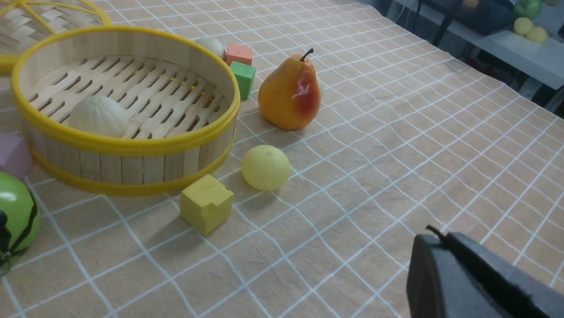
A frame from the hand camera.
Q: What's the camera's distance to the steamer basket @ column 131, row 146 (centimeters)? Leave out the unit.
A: 35.0
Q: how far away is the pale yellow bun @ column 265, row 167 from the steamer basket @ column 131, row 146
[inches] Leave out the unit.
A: 5.4
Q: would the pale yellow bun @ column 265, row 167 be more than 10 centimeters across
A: No
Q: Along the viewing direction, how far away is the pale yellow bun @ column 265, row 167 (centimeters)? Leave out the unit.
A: 42.2
